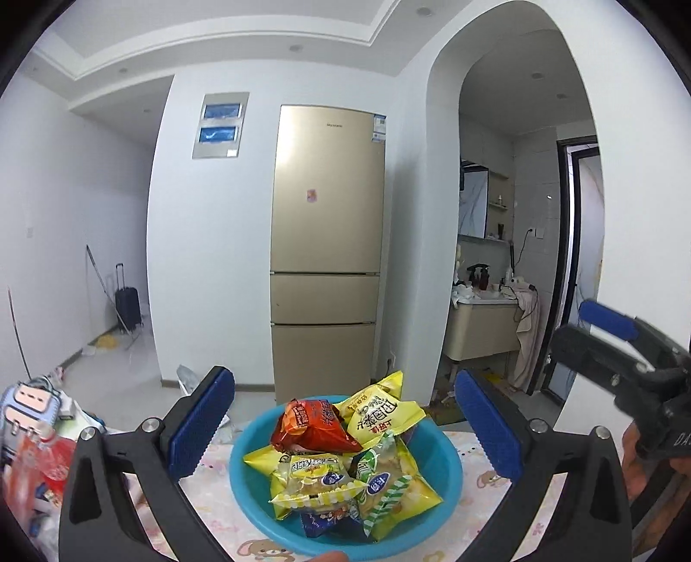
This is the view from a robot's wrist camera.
Not the pixel distance, the real one: how far is the washbasin cabinet at x=483, y=328 from the green-striped pack at x=384, y=484?
A) 162 centimeters
B) 765 centimeters
C) 352 centimeters
D) 1663 centimeters
A)
What is the true 3D distance from the gold fridge at x=326, y=250 to pixel x=296, y=276?
A) 18 centimeters
B) 9 centimeters
A)
Report the point-to-point distance between the blue bowl at x=237, y=456 and the yellow pack at x=376, y=415.
A) 31 centimeters
B) 22 centimeters
C) 45 centimeters
B)
